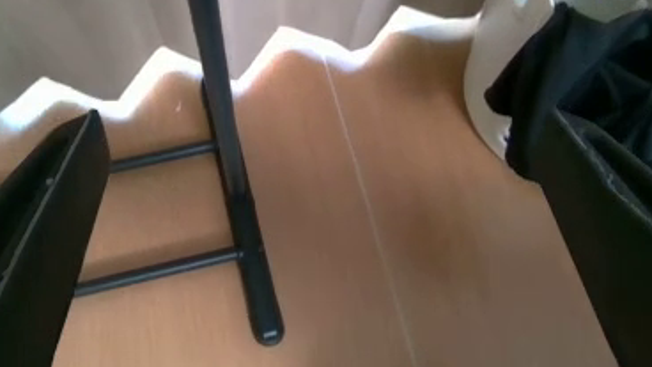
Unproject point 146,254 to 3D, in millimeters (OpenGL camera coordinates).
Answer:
(-251, -98, -807)

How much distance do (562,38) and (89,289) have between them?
2.112 feet

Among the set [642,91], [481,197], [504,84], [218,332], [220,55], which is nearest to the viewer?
[220,55]

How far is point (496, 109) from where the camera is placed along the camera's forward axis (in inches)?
27.64

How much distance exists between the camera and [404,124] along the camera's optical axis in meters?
0.916

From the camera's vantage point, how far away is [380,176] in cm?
87.9

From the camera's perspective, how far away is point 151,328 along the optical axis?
77.2 centimetres

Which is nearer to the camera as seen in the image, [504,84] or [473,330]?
[504,84]

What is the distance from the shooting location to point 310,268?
82.0cm

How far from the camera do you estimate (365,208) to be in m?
0.859

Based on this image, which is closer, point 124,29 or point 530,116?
point 530,116

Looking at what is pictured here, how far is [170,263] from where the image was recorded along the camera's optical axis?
798 mm

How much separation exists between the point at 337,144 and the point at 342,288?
0.714ft

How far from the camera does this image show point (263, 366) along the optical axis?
2.521 feet

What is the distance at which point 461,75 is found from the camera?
0.958 metres

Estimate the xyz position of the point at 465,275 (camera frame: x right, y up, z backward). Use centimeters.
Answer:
(19.1, -12.6, -83.6)

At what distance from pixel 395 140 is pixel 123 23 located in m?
0.432

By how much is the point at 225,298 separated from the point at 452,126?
0.429 metres

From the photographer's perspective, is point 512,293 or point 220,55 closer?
point 220,55

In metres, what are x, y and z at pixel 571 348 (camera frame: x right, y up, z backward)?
(0.323, -0.217, -0.812)

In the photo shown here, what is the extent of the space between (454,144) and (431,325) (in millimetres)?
275

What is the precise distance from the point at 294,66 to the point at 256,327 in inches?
16.45

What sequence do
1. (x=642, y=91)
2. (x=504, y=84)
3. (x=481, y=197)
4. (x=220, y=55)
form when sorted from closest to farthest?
(x=220, y=55)
(x=642, y=91)
(x=504, y=84)
(x=481, y=197)
